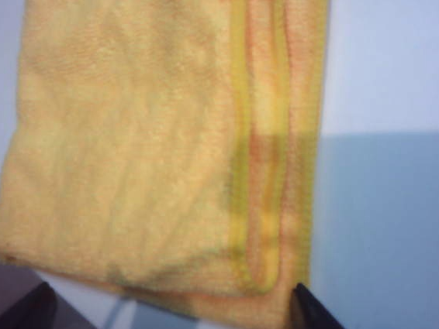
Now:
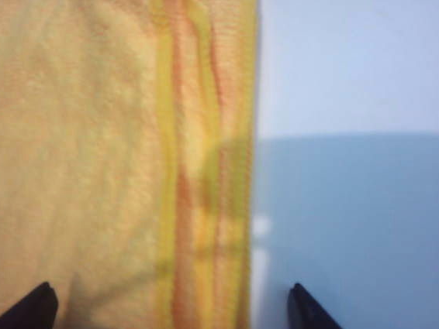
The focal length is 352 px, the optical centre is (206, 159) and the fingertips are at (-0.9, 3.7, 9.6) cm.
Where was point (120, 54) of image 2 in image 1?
[194, 18]
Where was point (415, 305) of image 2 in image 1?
out of view
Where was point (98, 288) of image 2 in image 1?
[171, 231]
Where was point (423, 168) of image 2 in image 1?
out of view
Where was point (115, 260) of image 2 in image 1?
[187, 207]
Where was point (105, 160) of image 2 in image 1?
[176, 119]
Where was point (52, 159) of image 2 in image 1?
[123, 119]
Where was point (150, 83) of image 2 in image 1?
[224, 45]
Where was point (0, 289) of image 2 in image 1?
[73, 235]
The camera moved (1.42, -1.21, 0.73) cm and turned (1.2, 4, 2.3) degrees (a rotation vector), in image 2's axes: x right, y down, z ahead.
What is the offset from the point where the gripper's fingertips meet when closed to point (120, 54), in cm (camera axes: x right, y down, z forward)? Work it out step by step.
Same point in image 1: (194, 18)
Lens distortion: small
With the camera's turn undone = (194, 18) rotated by (-1.2, -4, -2.3) degrees = (164, 27)
Shift in x = 164 - 120 = 44 px
Pixels from centre = 164 - 206 = -42 px
Depth = (focal length * move right - pixels from centre * move ahead) / shift = (352 * 1.42 - (-42) * 0.73) / 44 = (499.84 - (-30.66)) / 44 = 530.5 / 44 = 12.1 cm
Right of the camera = (x - centre x) * depth / focal length = (120 - 206) * 12.1 / 352 = -3.0 cm
Down from the camera = (y - centre y) * depth / focal length = (54 - 159) * 12.1 / 352 = -3.6 cm
Offset = (right, down, depth) - fingertips = (-3.0, -3.6, 12.1) - (-0.9, 3.7, 9.6) = (-2.1, -7.3, 2.5) cm
Would the fingertips close on that exact spot? no
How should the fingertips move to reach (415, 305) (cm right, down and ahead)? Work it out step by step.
Same point in image 1: out of view, so can't triangulate
Depth by eye ~ 9.4 cm
Right of the camera = (x - centre x) * depth / focal length = (415 - 206) * 9.4 / 352 = 5.6 cm
Down from the camera = (y - centre y) * depth / focal length = (305 - 159) * 9.4 / 352 = 3.9 cm
Offset = (right, down, depth) - fingertips = (5.6, 3.9, 9.4) - (-0.9, 3.7, 9.6) = (6.5, 0.2, -0.2) cm
Would the fingertips close on that exact spot? no
